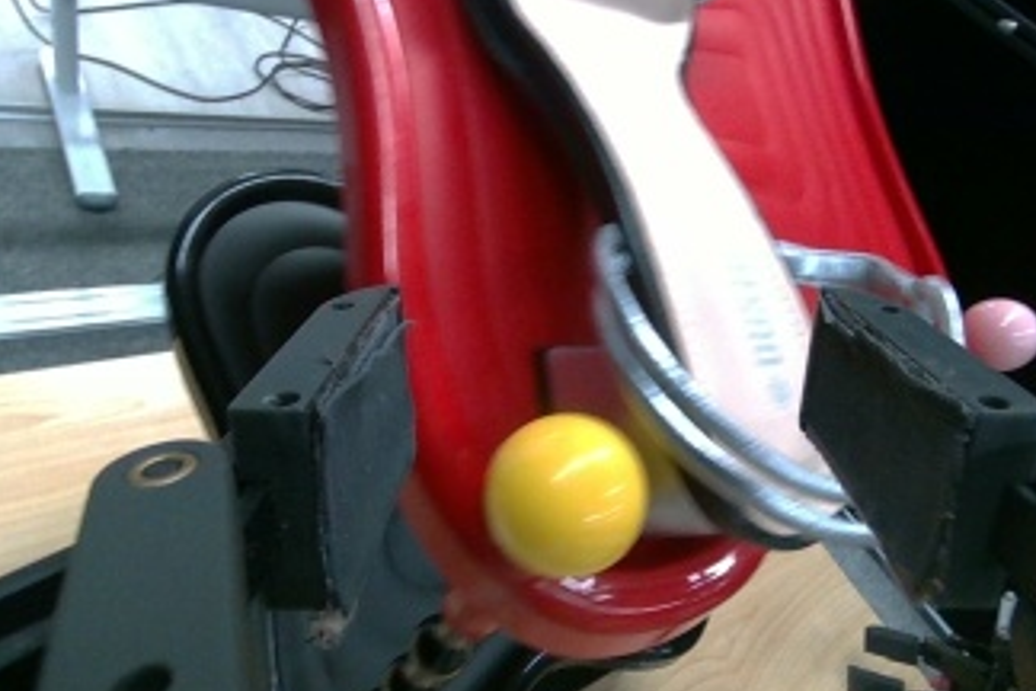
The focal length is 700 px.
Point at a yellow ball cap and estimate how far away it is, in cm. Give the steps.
Pixel: (567, 475)
Endpoints: (487, 494), (647, 494)
Size in the image = 647 - 487 = 160 px
Physical size ≈ 3.0 cm
Distance = focal length × physical size / size in the image = 700 × 3.0 / 160 = 13.1 cm
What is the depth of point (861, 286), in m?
0.18
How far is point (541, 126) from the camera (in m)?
0.19
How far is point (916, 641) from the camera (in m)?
0.55
